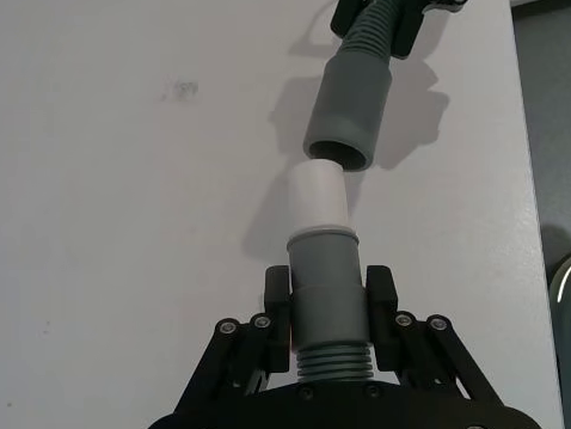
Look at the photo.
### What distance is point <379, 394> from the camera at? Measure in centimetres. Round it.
approx. 12 cm

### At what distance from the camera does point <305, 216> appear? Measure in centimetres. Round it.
approx. 17 cm

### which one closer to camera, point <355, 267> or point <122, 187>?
point <355, 267>

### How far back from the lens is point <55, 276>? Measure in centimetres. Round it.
approx. 27 cm

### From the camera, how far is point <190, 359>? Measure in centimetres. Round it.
approx. 23 cm

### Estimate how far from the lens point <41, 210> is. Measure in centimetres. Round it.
approx. 29 cm

